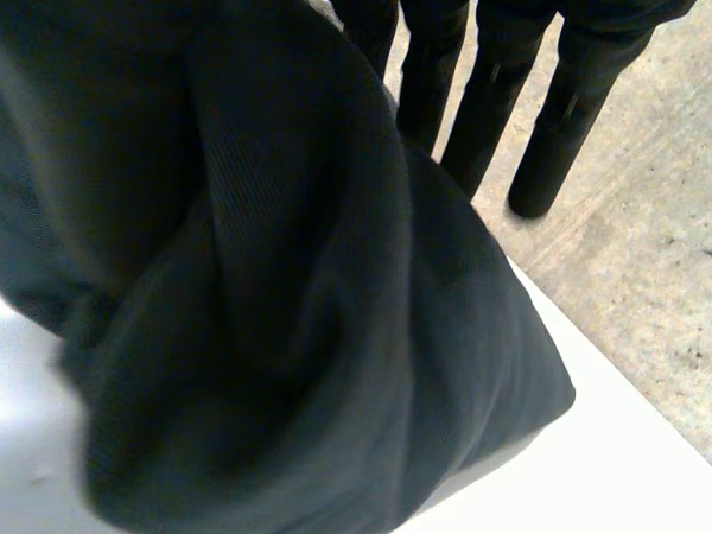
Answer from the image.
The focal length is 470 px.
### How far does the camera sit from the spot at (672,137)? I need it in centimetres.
approx. 56.6 centimetres

